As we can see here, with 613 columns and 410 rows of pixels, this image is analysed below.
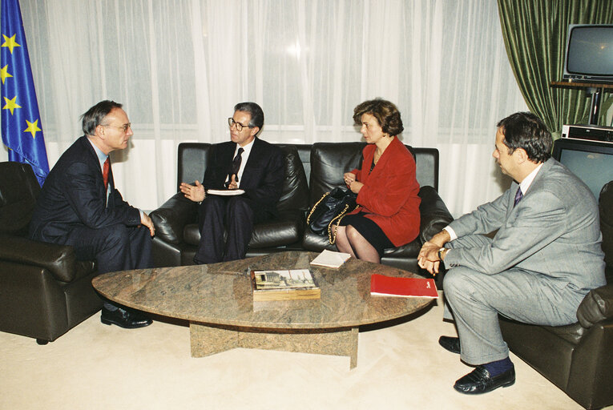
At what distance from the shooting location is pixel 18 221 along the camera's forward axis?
2.77 meters

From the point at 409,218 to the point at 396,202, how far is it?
0.13 metres

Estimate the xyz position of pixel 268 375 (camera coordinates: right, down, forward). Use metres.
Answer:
(-0.17, 0.78, 2.18)

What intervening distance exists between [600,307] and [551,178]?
529mm

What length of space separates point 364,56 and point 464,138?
111cm

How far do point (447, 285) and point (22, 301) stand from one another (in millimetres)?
2046

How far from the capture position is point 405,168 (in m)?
2.92

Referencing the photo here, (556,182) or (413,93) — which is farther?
(413,93)

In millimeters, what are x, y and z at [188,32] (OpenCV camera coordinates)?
(-990, -1451, 4031)

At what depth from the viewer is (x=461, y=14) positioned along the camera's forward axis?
3941 millimetres

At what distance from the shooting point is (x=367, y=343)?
2467 millimetres

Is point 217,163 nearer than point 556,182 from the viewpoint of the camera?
No

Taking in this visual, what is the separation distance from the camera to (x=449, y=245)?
247cm

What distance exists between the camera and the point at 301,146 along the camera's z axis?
3.61 m

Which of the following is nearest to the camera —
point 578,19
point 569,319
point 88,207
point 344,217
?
point 569,319

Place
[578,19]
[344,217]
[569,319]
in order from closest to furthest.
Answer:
[569,319], [344,217], [578,19]

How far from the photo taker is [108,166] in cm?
279

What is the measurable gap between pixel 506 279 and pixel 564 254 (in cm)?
25

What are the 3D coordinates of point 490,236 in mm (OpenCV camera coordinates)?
(1394, 239, 3629)

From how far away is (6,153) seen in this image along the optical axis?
4.36 m

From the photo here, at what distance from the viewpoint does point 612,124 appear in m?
3.89

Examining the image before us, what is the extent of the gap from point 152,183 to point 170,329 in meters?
2.11

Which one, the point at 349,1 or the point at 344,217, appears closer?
the point at 344,217
